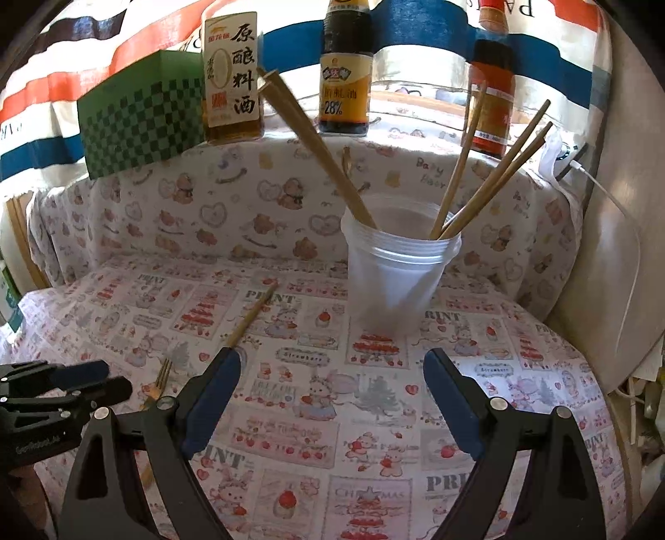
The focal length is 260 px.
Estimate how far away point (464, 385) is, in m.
0.08
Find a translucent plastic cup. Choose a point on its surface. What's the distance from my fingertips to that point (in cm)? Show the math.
Where the fingertips would meet: pixel (334, 350), depth ~ 12.9 cm
Translucent plastic cup: pixel (395, 271), depth ~ 17.4 cm
Forward = object depth - fingertip depth = 17.4 - 12.9 = 4.5 cm
Right of the fingertips ~ 4.3 cm
Down from the fingertips ~ -4.3 cm
Distance = sqrt(forward**2 + right**2 + down**2) = sqrt(4.5**2 + 4.3**2 + (-4.3)**2) = 7.6 cm
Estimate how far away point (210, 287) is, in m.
0.27
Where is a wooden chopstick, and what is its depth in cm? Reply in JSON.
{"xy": [456, 177], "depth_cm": 16.8}
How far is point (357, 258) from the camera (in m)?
0.19
